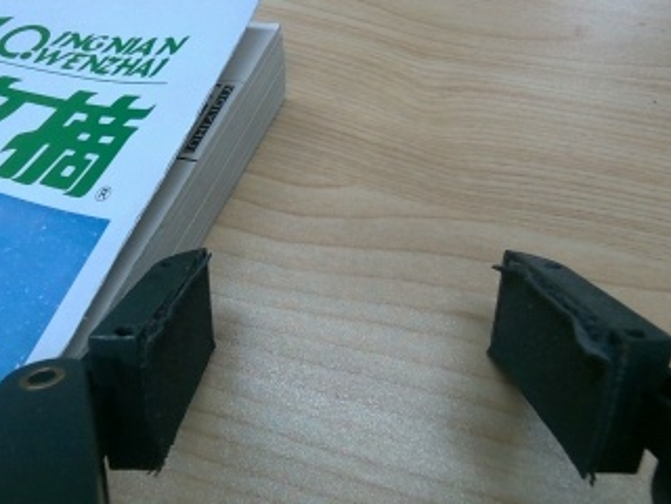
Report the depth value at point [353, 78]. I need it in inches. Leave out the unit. 6.0
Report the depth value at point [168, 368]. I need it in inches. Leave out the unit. 2.7
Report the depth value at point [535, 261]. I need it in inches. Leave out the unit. 3.4
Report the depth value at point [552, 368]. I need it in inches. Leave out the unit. 3.0
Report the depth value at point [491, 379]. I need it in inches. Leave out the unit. 4.1
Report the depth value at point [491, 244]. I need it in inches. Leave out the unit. 4.8
